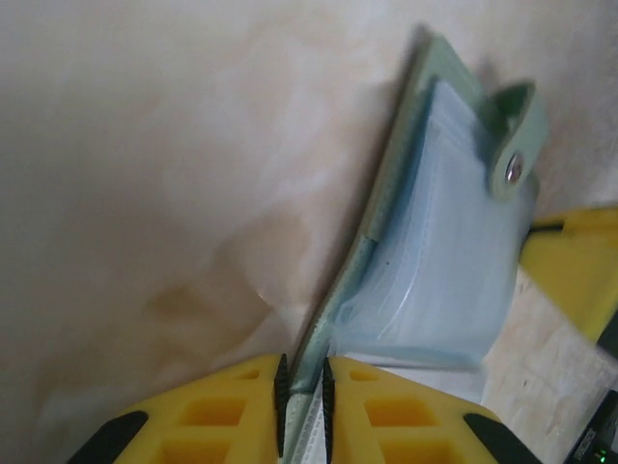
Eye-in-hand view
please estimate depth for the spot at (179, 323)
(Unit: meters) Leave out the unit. 0.076
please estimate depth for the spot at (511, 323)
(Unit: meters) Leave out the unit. 0.186
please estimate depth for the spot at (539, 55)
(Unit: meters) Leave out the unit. 0.150
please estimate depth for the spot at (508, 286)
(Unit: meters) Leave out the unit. 0.150
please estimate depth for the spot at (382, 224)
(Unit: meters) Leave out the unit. 0.100
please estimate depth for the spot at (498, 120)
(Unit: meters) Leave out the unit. 0.122
